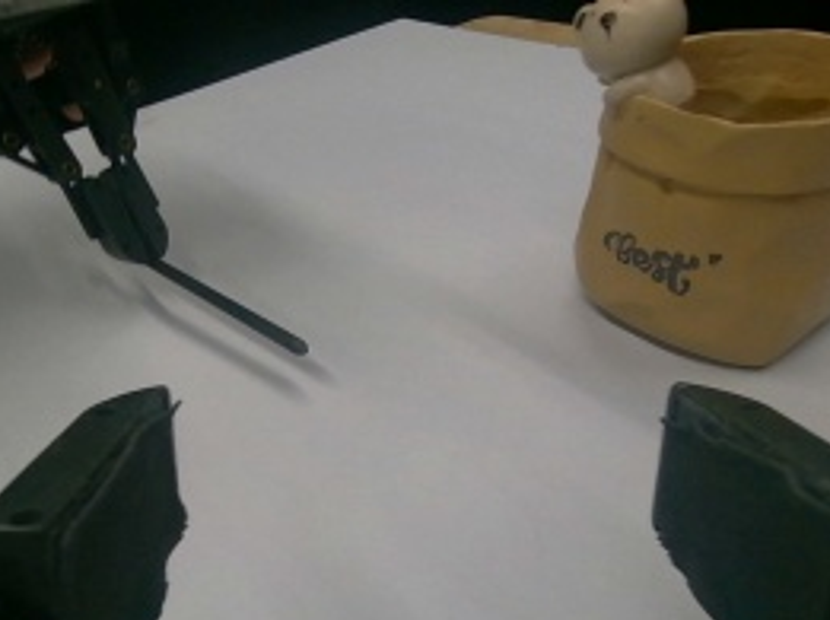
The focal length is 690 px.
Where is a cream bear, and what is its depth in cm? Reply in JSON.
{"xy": [643, 52], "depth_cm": 18.5}
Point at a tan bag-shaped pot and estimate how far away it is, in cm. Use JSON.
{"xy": [739, 176], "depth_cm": 17.5}
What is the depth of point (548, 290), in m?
0.264
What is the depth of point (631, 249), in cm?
21.2
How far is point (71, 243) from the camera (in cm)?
36.7
